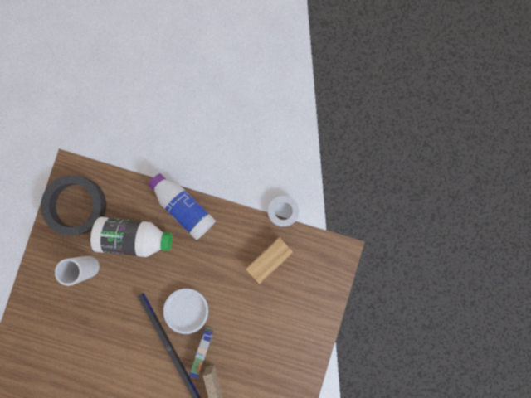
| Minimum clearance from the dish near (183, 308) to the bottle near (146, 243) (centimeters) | 7.1 centimetres |
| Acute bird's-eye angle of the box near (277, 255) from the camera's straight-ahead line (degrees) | 47° |
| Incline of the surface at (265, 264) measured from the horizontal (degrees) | 0° |
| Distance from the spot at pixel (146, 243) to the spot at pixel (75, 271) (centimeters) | 14.9 centimetres |
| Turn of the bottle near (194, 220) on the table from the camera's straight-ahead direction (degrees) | 46° |
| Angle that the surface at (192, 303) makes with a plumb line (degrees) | 90° |
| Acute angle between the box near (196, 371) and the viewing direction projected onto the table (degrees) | 19° |
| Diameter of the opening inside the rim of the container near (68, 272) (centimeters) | 3.6 centimetres |
